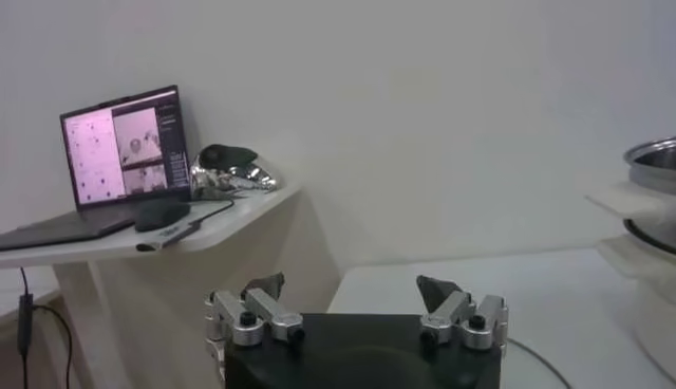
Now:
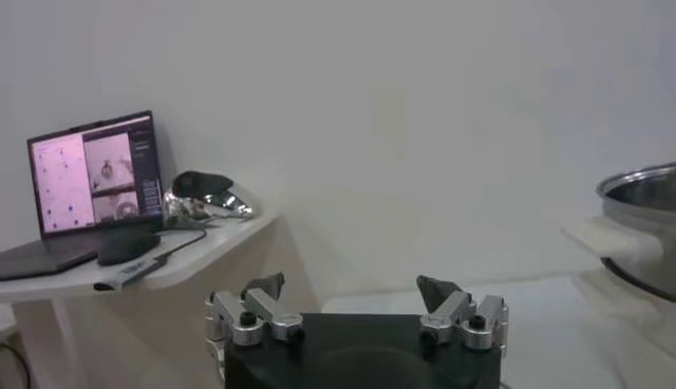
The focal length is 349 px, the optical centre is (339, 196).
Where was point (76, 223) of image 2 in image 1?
[108, 195]
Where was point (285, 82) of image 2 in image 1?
[307, 55]
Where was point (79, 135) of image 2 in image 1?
[108, 110]
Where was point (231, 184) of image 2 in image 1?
[255, 157]
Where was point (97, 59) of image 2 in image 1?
[123, 35]
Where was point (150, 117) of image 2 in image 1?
[176, 92]
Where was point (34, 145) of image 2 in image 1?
[66, 120]
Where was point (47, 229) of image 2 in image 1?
[81, 201]
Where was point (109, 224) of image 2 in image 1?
[139, 196]
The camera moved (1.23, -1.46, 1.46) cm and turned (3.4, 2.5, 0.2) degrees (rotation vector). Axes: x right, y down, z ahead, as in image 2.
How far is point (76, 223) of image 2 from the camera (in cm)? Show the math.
Match in image 1: (108, 195)
Lens distortion: small
Corrected for the turn = (108, 195) rotated by (-3.4, -2.5, -0.2) degrees = (85, 217)
Disparity in x = 85 - 76 = 9 px, too small to triangulate
Estimated depth ≈ 77.3 cm
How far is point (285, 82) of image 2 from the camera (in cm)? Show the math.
Match in image 1: (307, 55)
Lens distortion: small
Corrected for the turn = (307, 55) rotated by (-3.4, -2.5, -0.2) degrees = (292, 78)
Disparity in x = 292 - 285 = 7 px, too small to triangulate
Estimated depth ≈ 69.0 cm
